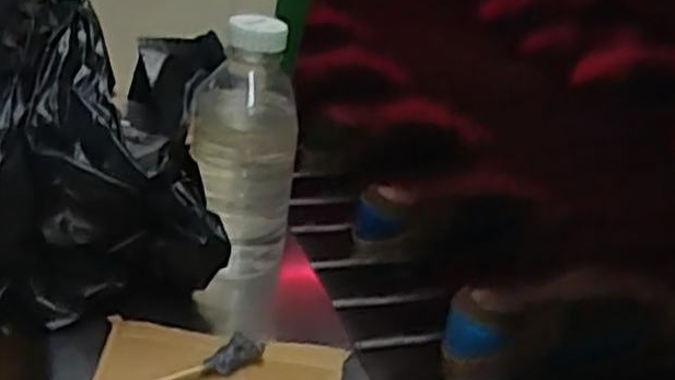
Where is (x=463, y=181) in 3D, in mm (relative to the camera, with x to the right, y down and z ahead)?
(137, -10, 968)

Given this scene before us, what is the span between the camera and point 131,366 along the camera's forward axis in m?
0.608

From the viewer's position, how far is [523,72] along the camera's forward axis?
1.527 m

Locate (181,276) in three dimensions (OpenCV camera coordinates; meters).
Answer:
(-0.120, 0.067, 0.656)

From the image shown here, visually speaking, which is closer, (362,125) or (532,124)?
(362,125)

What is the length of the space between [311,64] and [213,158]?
0.644m

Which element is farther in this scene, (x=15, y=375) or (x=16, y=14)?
(x=15, y=375)

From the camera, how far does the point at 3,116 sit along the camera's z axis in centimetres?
59.1

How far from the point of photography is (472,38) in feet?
4.987

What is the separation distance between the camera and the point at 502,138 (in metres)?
1.393

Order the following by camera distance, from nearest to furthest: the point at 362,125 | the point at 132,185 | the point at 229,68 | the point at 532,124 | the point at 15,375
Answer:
the point at 132,185 < the point at 229,68 < the point at 15,375 < the point at 362,125 < the point at 532,124

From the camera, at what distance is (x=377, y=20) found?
1.315 metres

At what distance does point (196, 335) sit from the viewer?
0.661 metres

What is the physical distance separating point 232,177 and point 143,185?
0.123 metres

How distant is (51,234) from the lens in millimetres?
609

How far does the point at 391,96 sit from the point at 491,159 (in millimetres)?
153

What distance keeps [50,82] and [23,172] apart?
0.067 metres

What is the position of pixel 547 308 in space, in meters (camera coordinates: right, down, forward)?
(0.183, 0.104, 0.783)

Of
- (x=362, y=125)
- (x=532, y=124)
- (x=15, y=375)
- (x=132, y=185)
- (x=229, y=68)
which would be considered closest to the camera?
(x=132, y=185)

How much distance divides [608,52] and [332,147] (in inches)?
27.60

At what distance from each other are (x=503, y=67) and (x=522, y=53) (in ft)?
0.160

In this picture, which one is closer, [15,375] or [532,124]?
[15,375]

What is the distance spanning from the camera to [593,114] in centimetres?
139.9
